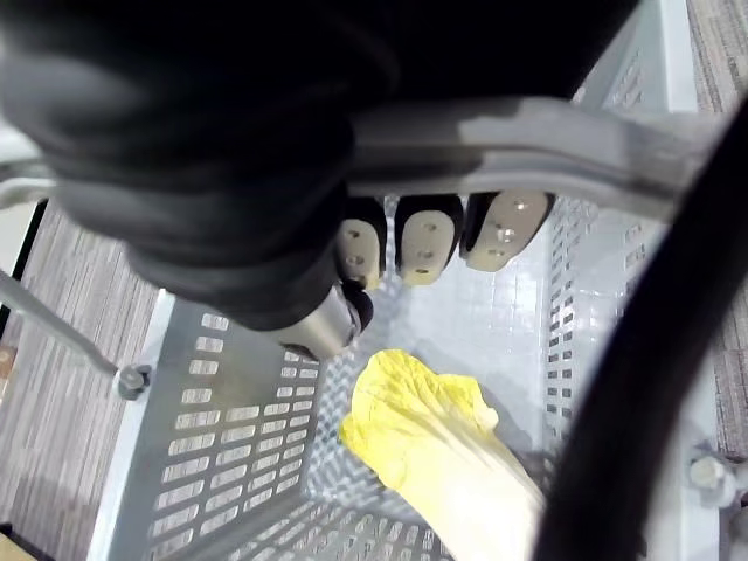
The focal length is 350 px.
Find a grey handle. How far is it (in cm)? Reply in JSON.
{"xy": [526, 133], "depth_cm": 6.4}
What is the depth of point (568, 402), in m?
0.24
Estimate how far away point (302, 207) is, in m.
0.06
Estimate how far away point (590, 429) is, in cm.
9.4
